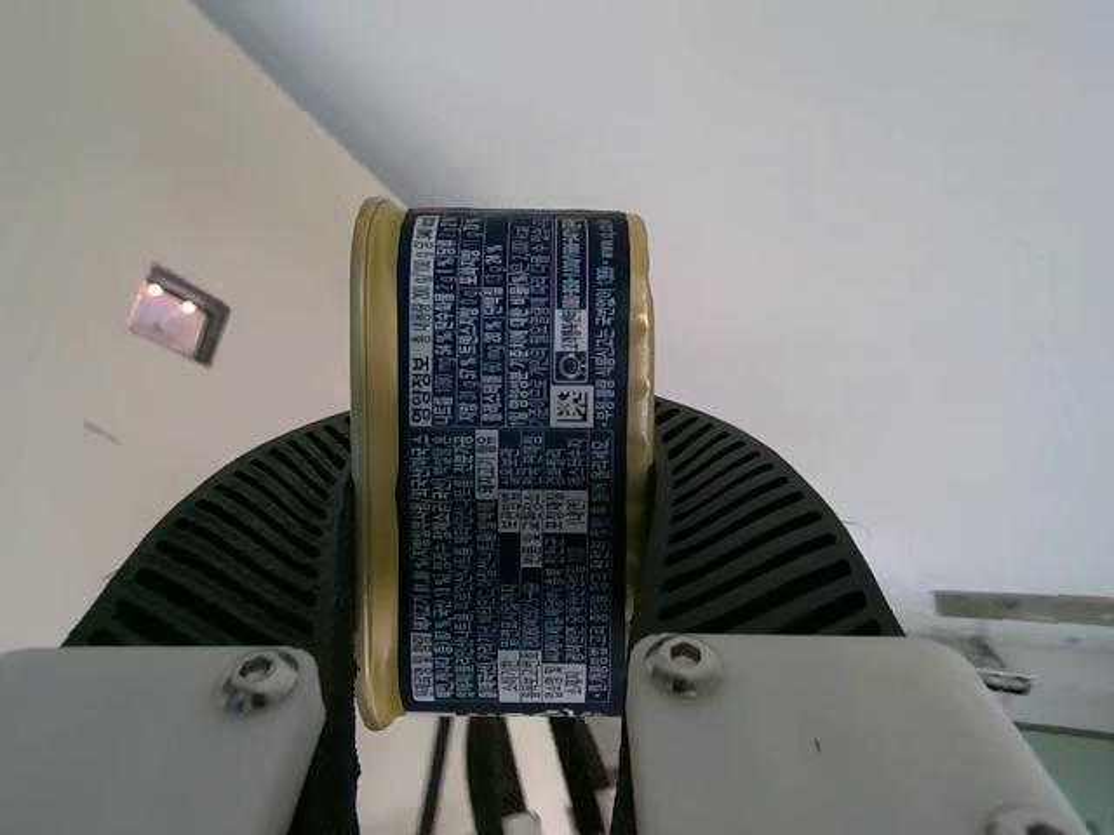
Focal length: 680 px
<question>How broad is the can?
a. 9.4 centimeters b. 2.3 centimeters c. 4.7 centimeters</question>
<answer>c</answer>
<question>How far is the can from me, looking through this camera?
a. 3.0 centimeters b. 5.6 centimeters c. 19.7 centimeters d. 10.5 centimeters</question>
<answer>d</answer>
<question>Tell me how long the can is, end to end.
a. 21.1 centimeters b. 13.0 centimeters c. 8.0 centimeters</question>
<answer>c</answer>
